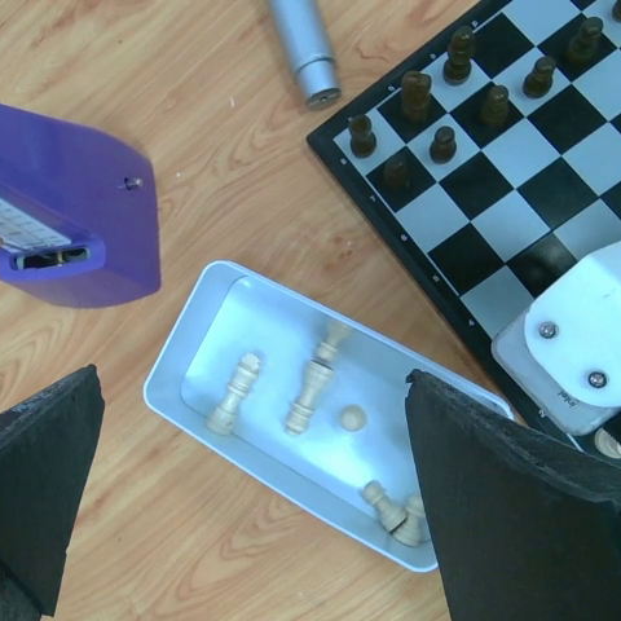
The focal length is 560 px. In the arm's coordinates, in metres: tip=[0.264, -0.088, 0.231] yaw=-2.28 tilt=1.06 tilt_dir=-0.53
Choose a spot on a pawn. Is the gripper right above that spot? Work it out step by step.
Pawn: pixel (391, 514)
Where the gripper would land: (352, 392)
Error right in the picture: about 0.024 m
Error up in the picture: about -0.071 m
Picture right, in the arm's axes = (cos(yaw), sin(yaw)) = (cos(-2.28), sin(-2.28)) = (-0.651, -0.759)
Picture up, in the arm's axes = (-sin(yaw), cos(yaw)) = (0.759, -0.651)
Move = error right * picture right + error up * picture up = 0.024 * (-0.651, -0.759) + (-0.071) * (0.759, -0.651) = (-0.070, 0.028) m
New position = tip + move = (0.264, -0.088) + (-0.070, 0.028) = (0.194, -0.060) m
Length of the move = sqrt((-0.070)^2 + 0.028^2) = 0.075 m
Lined up (within 0.02 m)? 0.075 >= 0.02, so no
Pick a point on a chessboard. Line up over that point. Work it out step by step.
Chessboard: pixel (555, 181)
Where the gripper would land: (352, 392)
Error right in the picture: about 0.121 m
Error up in the picture: about 0.123 m
Picture right, in the arm's axes = (cos(yaw), sin(yaw)) = (cos(-2.28), sin(-2.28)) = (-0.651, -0.759)
Picture up, in the arm's axes = (-sin(yaw), cos(yaw)) = (0.759, -0.651)
Move = error right * picture right + error up * picture up = 0.121 * (-0.651, -0.759) + 0.123 * (0.759, -0.651) = (0.015, -0.172) m
New position = tip + move = (0.264, -0.088) + (0.015, -0.172) = (0.279, -0.260) m
Length of the move = sqrt(0.015^2 + (-0.172)^2) = 0.173 m
Lined up before moving (within 0.02 m)? 0.173 >= 0.02, so no
